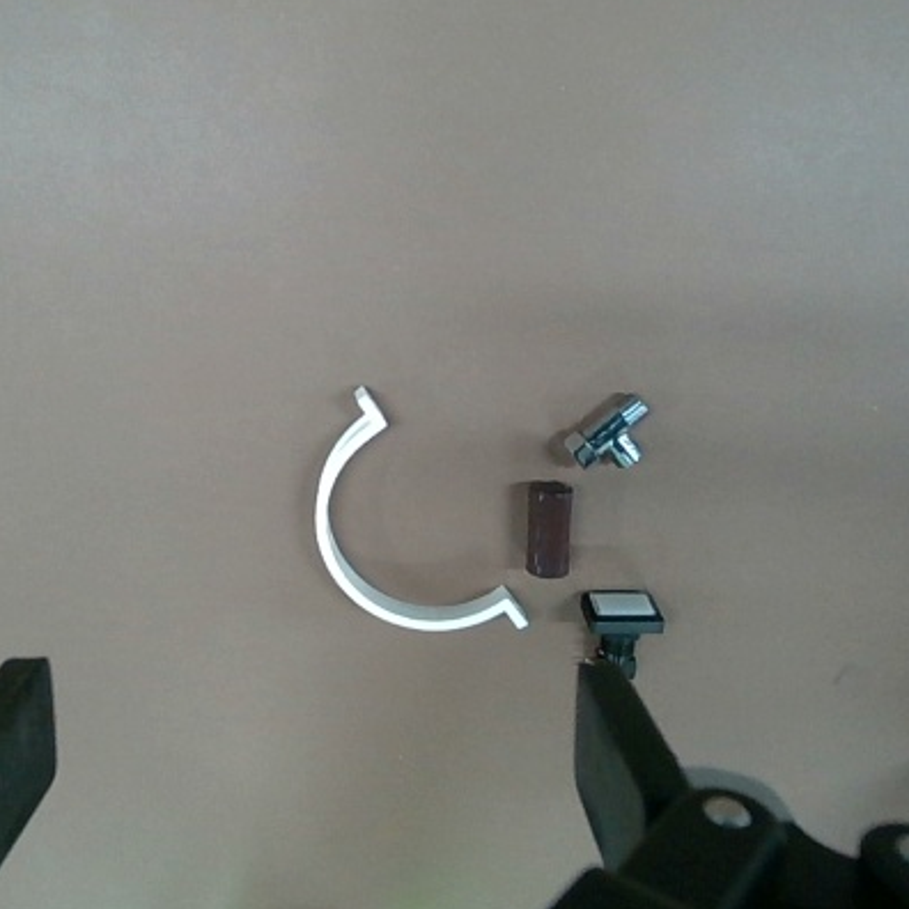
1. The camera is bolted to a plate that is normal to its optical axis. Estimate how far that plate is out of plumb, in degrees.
73°
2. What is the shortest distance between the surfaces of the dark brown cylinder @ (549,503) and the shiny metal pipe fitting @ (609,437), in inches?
0.7 inches
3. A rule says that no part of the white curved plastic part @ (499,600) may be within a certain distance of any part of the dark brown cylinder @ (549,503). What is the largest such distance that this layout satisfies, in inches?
0.8 inches
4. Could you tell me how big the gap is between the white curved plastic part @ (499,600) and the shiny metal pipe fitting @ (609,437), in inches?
3.7 inches
